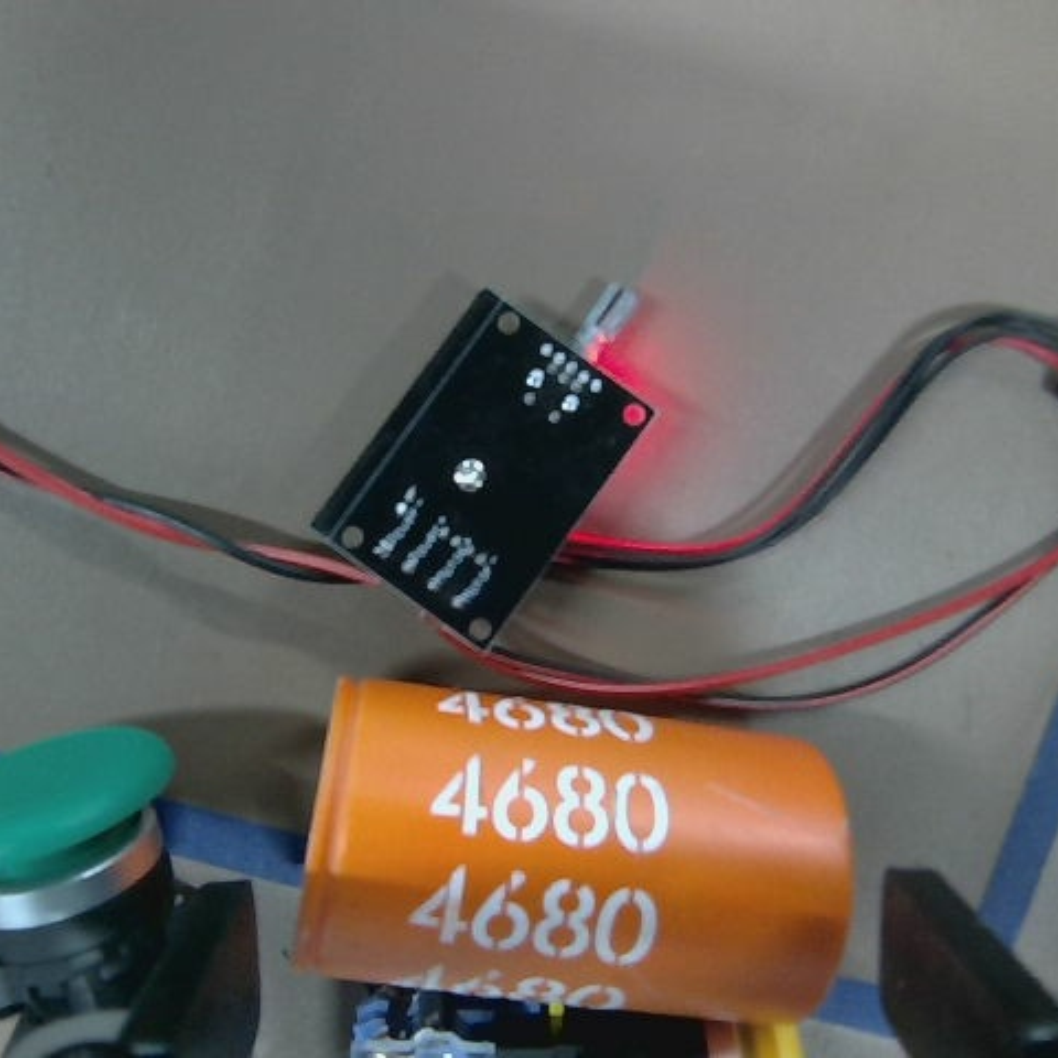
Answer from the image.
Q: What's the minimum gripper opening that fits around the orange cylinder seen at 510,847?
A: 4.3cm
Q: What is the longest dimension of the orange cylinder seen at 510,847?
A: 7.9cm
